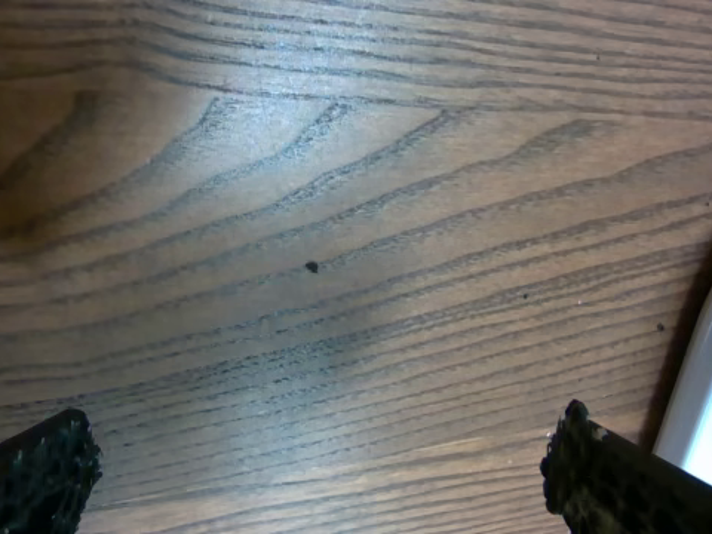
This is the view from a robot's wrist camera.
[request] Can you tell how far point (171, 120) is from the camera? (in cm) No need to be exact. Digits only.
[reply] 12
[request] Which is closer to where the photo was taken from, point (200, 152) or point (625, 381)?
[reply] point (200, 152)
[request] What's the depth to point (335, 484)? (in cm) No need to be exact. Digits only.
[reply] 17
